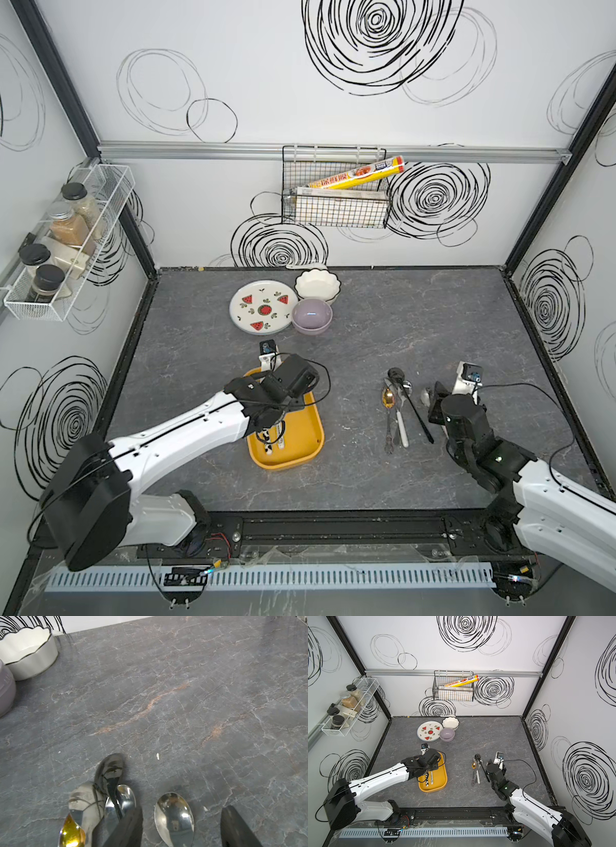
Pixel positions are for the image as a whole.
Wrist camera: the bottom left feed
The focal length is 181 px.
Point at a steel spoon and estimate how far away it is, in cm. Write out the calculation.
Location: (173, 819)
Endpoints: (160, 835), (193, 832)
Size in the image = sqrt((193 - 160)^2 + (835 - 832)^2) = 33 px
Real size: about 3.3 cm
Depth = focal length * real size / size in the image = 181 * 3.3 / 33 = 18.1 cm
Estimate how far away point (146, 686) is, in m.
0.321
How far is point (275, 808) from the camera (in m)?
0.187
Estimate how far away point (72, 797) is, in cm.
21.0
